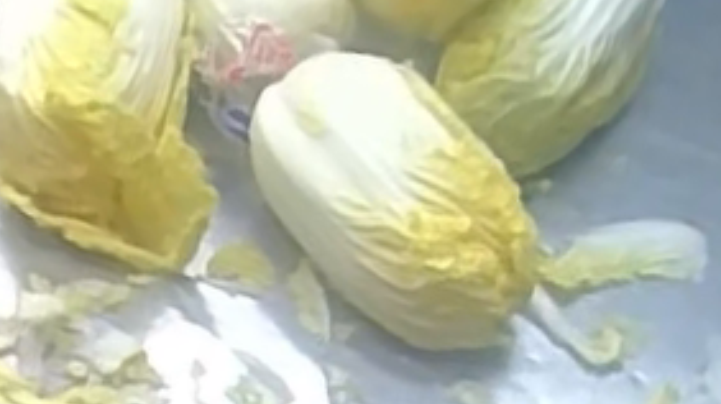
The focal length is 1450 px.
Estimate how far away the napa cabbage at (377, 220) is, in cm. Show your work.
Edge pixels: (266, 87), (502, 343)
Physical size ≈ 13.9 cm
Apparent size = √((502 - 266)² + (343 - 87)²) = 348 px
Depth = focal length × physical size / apparent size = 1450 × 13.9 / 348 = 57.9 cm
